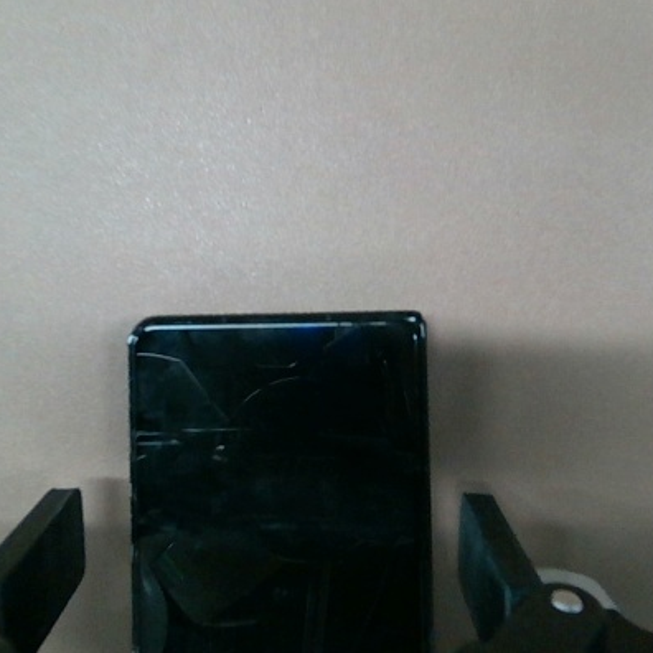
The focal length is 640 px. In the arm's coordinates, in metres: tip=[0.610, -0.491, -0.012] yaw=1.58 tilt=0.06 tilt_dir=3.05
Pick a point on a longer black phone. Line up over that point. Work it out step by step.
Longer black phone: pixel (281, 446)
Spot straight below the gripper: (273, 506)
Offset right in the picture ≈ 0.003 m
Offset up in the picture ≈ 0.024 m
Picture right, in the arm's axes = (cos(yaw), sin(yaw)) = (cos(1.58), sin(1.58)) = (-0.009, 1.000)
Picture up, in the arm's axes = (-sin(yaw), cos(yaw)) = (-1.000, -0.009)
Move = offset right × picture right + offset up × picture up = 0.003 × (-0.009, 1.000) + 0.024 × (-1.000, -0.009) = (-0.024, 0.003) m
Goal = tip + move = (0.610, -0.491) + (-0.024, 0.003) = (0.586, -0.488) m
Length of the move = √((-0.024)² + 0.003²) = 0.024 m
Lined up before moving (within 0.02 m)? 0.024 ≥ 0.02, so no
